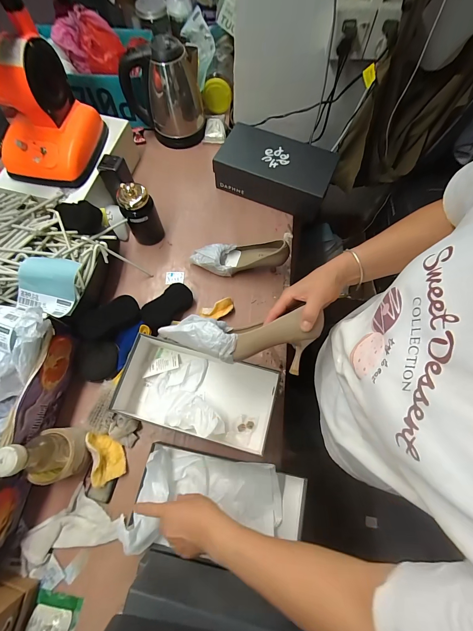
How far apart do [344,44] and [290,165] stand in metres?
0.27

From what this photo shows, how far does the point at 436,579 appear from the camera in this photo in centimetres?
22.7

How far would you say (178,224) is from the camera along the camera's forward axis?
75.9 cm

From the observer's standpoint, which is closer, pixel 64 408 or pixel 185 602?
pixel 185 602

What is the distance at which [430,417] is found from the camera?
0.745 feet

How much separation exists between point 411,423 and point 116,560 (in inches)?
22.41

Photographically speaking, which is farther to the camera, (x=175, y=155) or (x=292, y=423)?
(x=292, y=423)

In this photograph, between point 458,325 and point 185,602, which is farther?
point 185,602

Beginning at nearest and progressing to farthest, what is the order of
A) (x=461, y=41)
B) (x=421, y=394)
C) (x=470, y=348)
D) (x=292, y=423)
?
(x=470, y=348) < (x=421, y=394) < (x=461, y=41) < (x=292, y=423)

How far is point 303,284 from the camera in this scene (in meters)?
0.43

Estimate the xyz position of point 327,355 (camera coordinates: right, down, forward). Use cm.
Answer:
(16.3, 7.2, 50.1)

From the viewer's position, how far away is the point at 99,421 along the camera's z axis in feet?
1.83

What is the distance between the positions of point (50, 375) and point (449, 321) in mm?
617

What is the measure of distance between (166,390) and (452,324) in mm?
509

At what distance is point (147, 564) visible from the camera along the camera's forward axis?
0.43 meters

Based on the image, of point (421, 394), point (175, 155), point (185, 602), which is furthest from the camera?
point (175, 155)

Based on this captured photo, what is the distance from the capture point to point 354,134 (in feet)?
2.48

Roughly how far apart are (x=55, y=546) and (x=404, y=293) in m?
0.70

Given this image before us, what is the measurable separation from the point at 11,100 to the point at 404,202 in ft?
3.49

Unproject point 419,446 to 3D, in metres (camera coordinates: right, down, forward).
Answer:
(0.149, 0.107, 0.228)

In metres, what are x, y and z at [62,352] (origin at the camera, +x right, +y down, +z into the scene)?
(-0.345, 0.074, 0.556)

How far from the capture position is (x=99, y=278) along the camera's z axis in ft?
2.08

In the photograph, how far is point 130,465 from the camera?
21.78 inches
